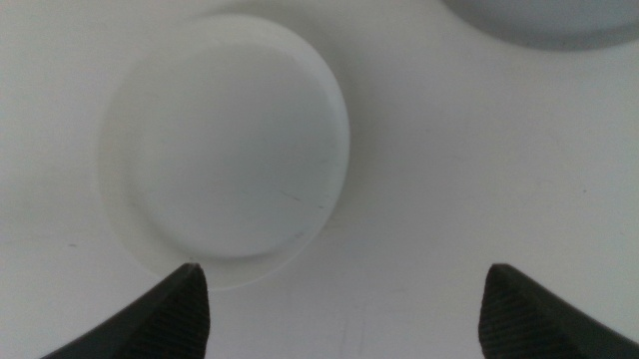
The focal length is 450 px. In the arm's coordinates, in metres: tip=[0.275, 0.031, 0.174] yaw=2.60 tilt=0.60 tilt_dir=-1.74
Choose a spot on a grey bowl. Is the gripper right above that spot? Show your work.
Grey bowl: at (544, 20)
Where the gripper would land: (395, 286)
Gap right in the image ≈ 0.096 m
Gap up in the image ≈ 0.160 m
Image right, in the arm's axes = (cos(yaw), sin(yaw)) = (cos(2.60), sin(2.60)) = (-0.857, 0.516)
Image up, in the arm's axes = (-sin(yaw), cos(yaw)) = (-0.516, -0.857)
Move = gap right * image right + gap up * image up = 0.096 * (-0.857, 0.516) + 0.160 * (-0.516, -0.857) = (-0.165, -0.088) m
Goal = tip + move = (0.275, 0.031) + (-0.165, -0.088) = (0.110, -0.057) m
Length of the move = sqrt((-0.165)^2 + (-0.088)^2) = 0.187 m
Lined up (within 0.02 m)? 0.187 >= 0.02, so no
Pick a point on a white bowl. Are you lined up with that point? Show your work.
White bowl: at (225, 150)
Where the gripper would land: (395, 286)
Gap right in the image ≈ -0.115 m
Gap up in the image ≈ 0.093 m
Image right, in the arm's axes = (cos(yaw), sin(yaw)) = (cos(2.60), sin(2.60)) = (-0.857, 0.516)
Image up, in the arm's axes = (-sin(yaw), cos(yaw)) = (-0.516, -0.857)
Move = gap right * image right + gap up * image up = -0.115 * (-0.857, 0.516) + 0.093 * (-0.516, -0.857) = (0.051, -0.139) m
Goal = tip + move = (0.275, 0.031) + (0.051, -0.139) = (0.326, -0.108) m
Length of the move = sqrt(0.051^2 + (-0.139)^2) = 0.148 m
Lined up (within 0.02 m)? 0.148 >= 0.02, so no
